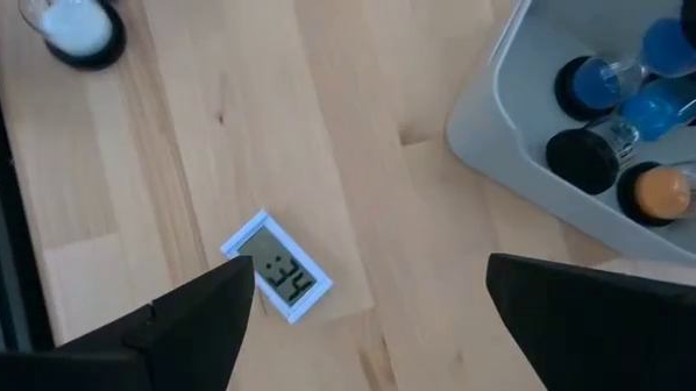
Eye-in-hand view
[request] From the camera's view, which side of the small white clock card seen at <279, 281>, right or left, is nearer to the gripper?
[reply] right
[request] If the small white clock card seen at <279, 281> were pushed farther away from the gripper in the camera view, which side of the gripper would it end up on, left or right?
[reply] left
